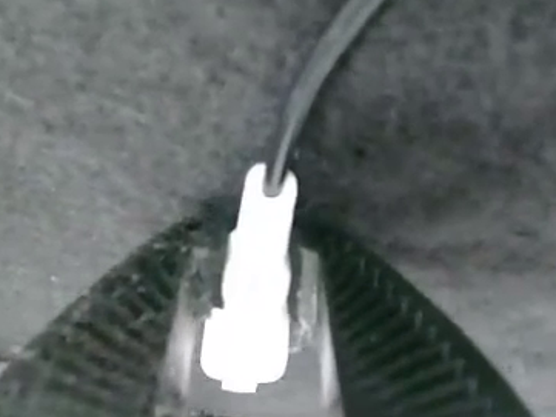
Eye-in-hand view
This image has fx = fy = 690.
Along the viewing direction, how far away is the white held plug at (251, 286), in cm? approximately 12.0 cm
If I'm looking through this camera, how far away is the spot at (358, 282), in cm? approximately 11.4 cm
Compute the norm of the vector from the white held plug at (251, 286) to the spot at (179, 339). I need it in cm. approximately 1.6 cm
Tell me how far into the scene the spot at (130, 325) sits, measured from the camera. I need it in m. approximately 0.107 m
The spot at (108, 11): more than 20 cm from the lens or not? nope
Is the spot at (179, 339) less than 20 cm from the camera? yep
